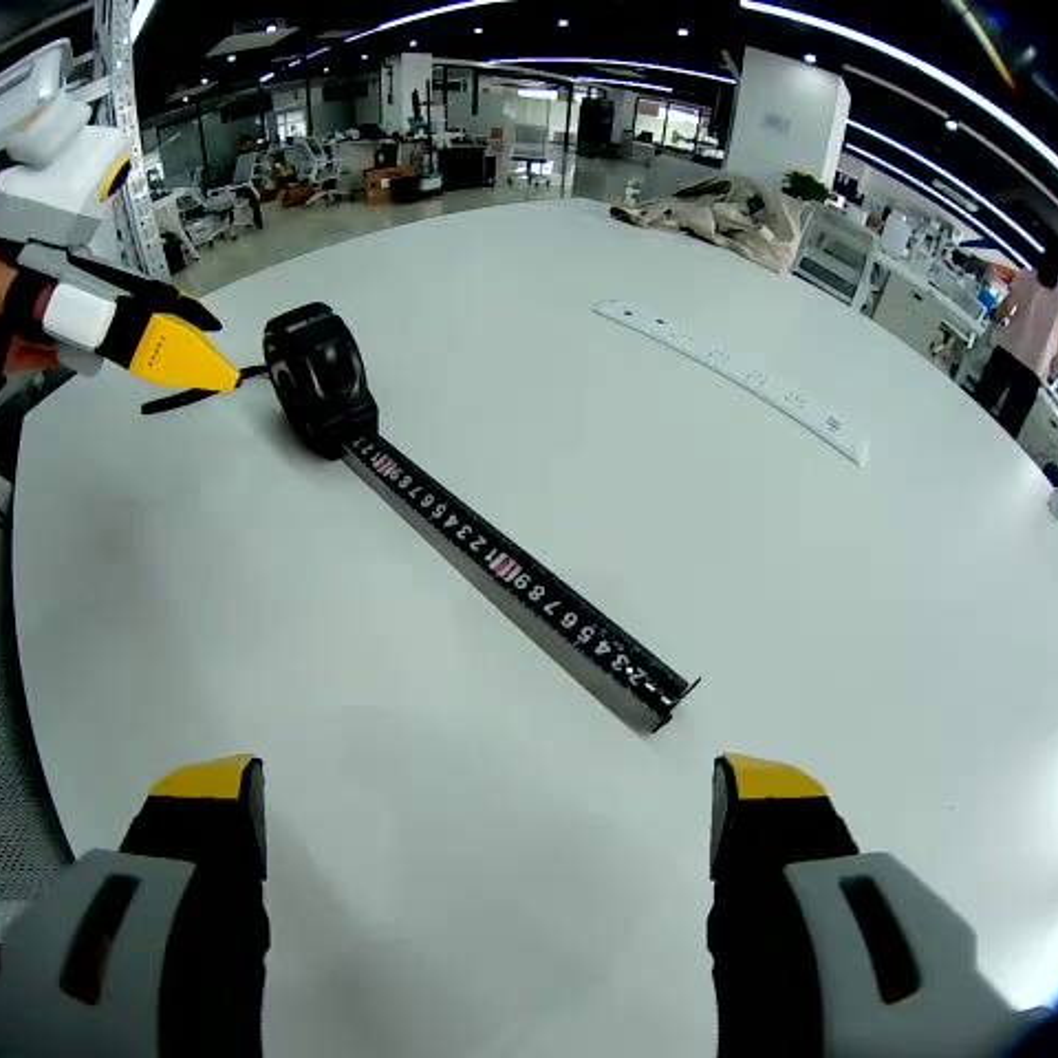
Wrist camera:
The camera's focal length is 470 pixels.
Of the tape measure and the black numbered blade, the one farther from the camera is the tape measure.
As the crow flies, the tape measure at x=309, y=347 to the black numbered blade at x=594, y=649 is 21.7cm.
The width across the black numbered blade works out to 2.7cm.
